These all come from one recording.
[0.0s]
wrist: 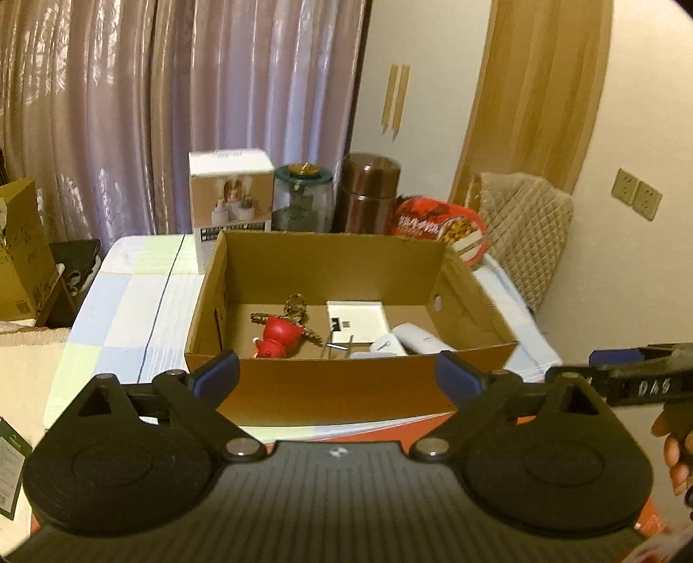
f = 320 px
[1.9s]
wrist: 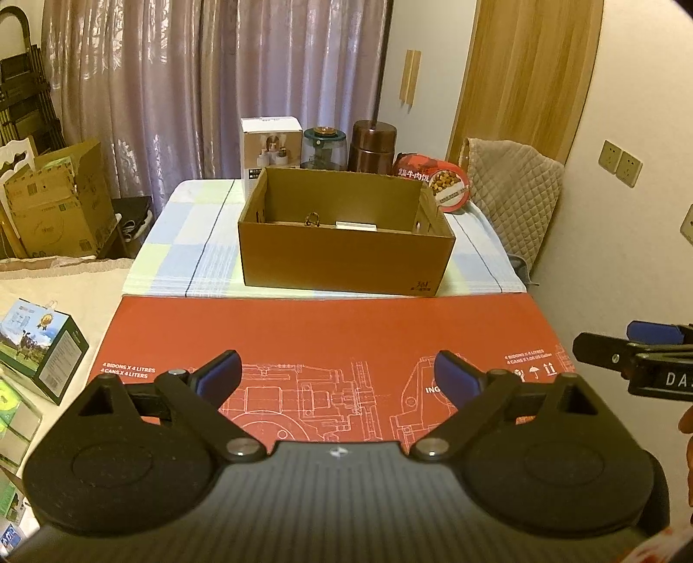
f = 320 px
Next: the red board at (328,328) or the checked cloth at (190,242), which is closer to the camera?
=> the red board
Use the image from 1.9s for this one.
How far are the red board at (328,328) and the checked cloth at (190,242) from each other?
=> 347 millimeters
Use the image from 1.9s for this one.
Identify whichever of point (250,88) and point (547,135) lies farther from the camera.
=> point (250,88)
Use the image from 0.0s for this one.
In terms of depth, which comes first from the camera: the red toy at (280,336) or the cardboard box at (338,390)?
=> the cardboard box
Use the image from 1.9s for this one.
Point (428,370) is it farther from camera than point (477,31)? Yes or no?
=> no
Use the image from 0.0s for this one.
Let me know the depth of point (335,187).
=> 582 millimeters
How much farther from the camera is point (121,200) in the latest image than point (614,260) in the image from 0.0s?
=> 843 millimeters
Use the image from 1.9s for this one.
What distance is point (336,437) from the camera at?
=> 357 millimeters
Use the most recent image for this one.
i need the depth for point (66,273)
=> 856 millimeters
